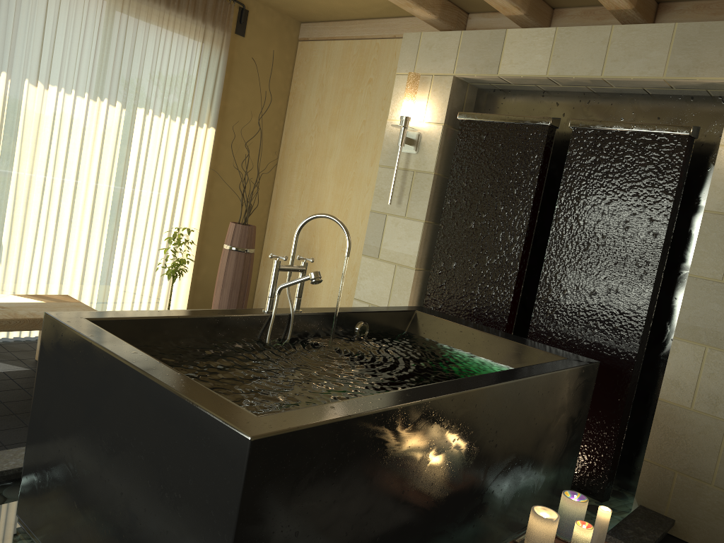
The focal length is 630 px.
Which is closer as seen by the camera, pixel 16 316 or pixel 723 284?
pixel 723 284

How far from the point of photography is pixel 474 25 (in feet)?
13.7

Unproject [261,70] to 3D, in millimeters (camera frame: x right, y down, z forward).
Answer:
(-810, -1551, 5074)

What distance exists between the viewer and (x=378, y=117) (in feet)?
15.4

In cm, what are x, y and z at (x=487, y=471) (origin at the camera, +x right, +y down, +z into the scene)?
(46, 77, 229)

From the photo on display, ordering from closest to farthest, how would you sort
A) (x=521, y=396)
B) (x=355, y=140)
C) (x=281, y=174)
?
1. (x=521, y=396)
2. (x=355, y=140)
3. (x=281, y=174)

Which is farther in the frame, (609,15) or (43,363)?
(609,15)

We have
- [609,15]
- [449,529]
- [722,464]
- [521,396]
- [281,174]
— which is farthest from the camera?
[281,174]

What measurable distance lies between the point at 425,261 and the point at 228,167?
75.4 inches

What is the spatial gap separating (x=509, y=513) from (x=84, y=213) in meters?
3.25

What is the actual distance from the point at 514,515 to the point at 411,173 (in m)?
2.22

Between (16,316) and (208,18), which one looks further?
(208,18)

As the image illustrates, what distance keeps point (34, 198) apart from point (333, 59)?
2.45 m

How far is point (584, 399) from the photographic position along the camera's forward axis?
292cm

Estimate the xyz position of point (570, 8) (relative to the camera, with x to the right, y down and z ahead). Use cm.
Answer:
(125, -152, 376)

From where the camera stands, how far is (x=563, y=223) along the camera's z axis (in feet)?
11.2

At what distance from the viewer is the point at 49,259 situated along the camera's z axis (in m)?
4.09

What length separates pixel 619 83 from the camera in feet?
10.9

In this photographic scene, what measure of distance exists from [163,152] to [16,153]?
0.99 meters

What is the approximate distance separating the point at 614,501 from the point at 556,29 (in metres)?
2.54

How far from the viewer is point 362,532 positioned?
5.75 feet

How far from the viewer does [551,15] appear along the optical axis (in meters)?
3.83

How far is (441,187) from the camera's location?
4.04m
